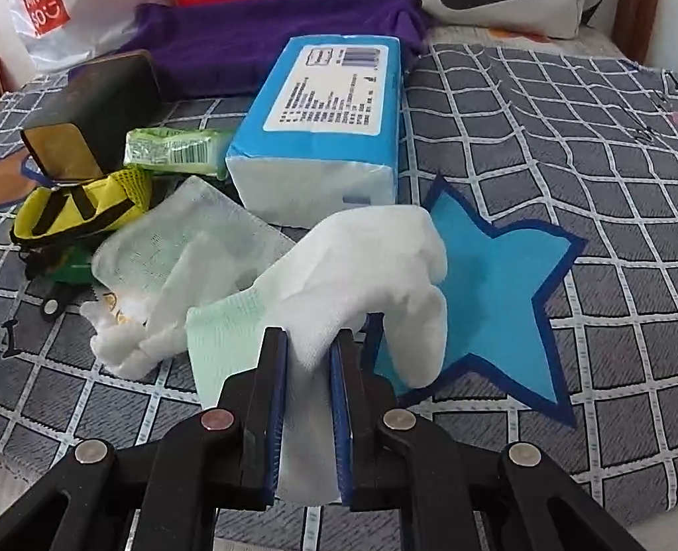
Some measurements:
Query: In the actual world, the green wipes pack at (x=173, y=146) is how far from the blue tissue pack at (x=326, y=117)?
Result: Approx. 4.1 inches
Query: Which object has the greater depth, the white sock at (x=366, y=276) or the green wipes pack at (x=173, y=146)?
Result: The green wipes pack
Query: Order the surface at (x=461, y=401) and the blue tissue pack at (x=326, y=117) by distance to the camera: which is closest?
Result: The surface at (x=461, y=401)
Query: Measure the straight-line distance from the white sock at (x=366, y=276) to the surface at (x=611, y=140).
Result: Approx. 11.3 inches
